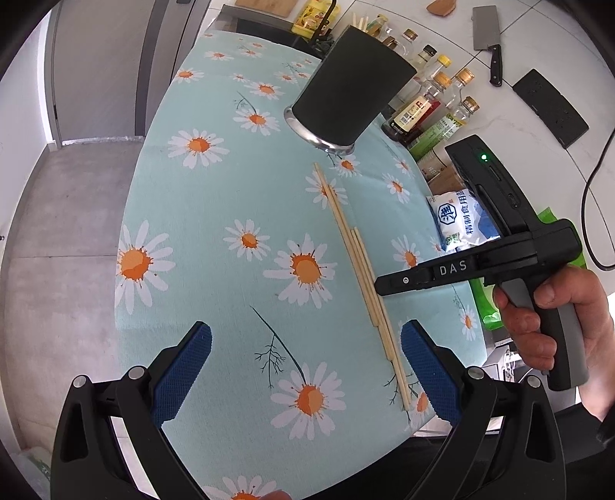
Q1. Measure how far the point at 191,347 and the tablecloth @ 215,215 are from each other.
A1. 4.7 inches

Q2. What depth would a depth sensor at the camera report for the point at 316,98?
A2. 9.8 inches

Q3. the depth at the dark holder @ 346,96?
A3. 9.1 inches

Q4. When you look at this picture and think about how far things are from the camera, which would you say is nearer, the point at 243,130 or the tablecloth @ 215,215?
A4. the tablecloth @ 215,215

